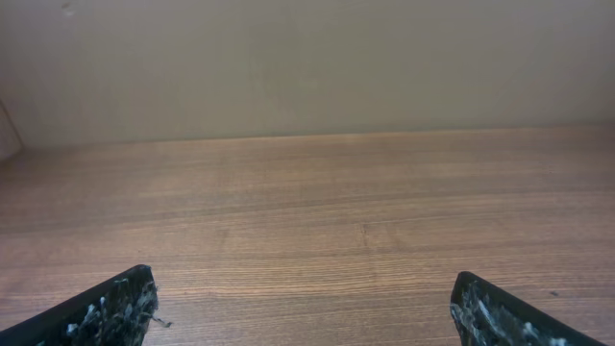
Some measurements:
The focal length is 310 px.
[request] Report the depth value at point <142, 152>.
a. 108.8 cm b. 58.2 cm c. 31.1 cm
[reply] b.
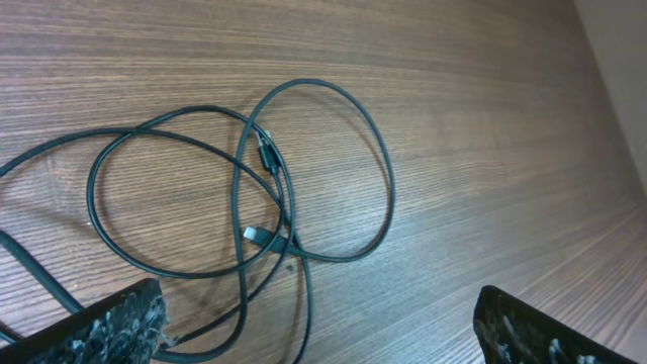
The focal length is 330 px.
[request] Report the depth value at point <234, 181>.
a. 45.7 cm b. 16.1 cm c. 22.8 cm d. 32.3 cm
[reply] c.
